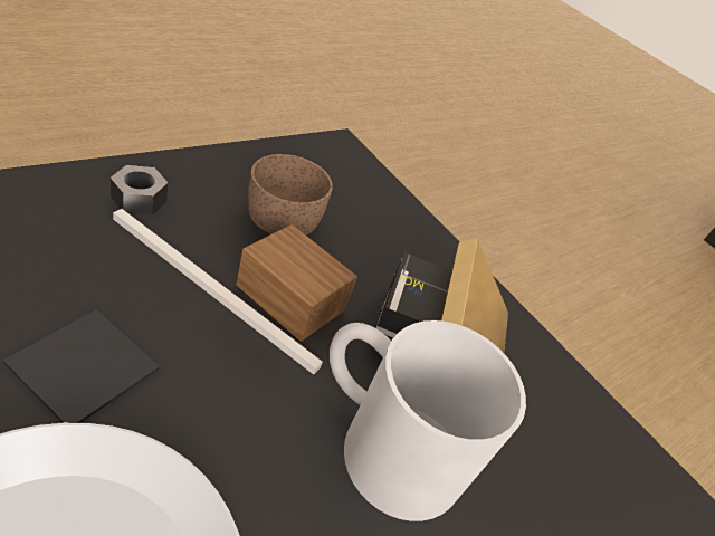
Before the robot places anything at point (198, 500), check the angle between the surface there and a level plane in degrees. 43°
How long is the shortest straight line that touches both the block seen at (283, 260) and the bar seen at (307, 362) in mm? 7 mm
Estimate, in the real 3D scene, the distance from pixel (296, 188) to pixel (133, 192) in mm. 147 mm
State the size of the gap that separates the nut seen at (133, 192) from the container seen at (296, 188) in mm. 67 mm
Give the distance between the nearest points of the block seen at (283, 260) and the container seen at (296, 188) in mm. 25 mm
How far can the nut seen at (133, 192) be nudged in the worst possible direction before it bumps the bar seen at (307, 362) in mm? 4 mm
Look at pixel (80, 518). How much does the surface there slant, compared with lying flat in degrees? 0°
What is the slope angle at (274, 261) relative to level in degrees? 0°
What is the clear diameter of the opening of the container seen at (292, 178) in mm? 67 mm
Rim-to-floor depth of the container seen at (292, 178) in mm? 33 mm
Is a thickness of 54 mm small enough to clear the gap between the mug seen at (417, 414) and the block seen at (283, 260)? no
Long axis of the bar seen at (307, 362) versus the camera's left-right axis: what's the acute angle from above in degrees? 35°
